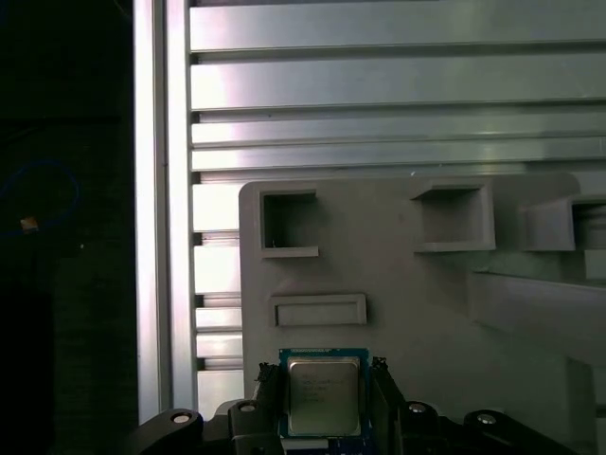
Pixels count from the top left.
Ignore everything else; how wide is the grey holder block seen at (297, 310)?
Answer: 1.7 centimetres
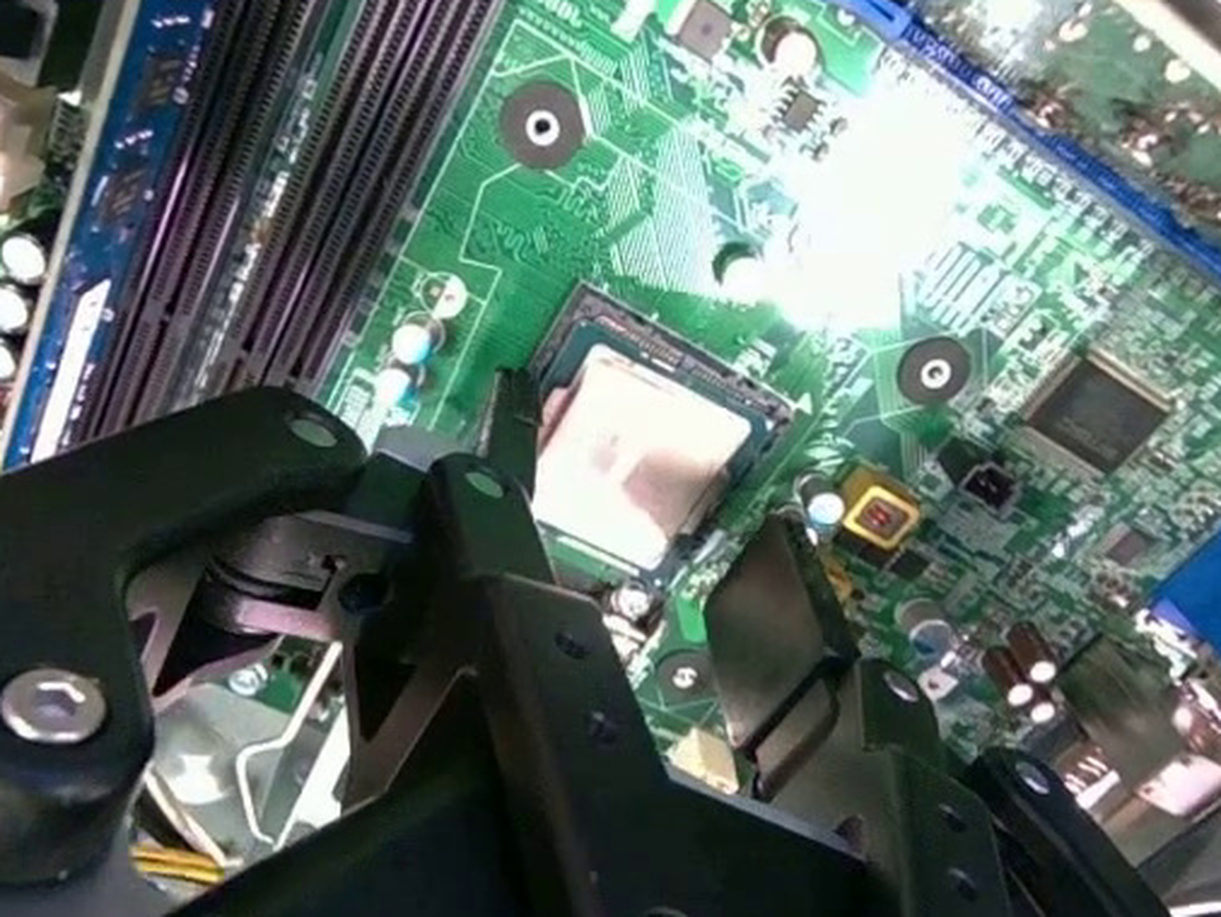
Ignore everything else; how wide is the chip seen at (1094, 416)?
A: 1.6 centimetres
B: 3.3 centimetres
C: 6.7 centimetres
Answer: A
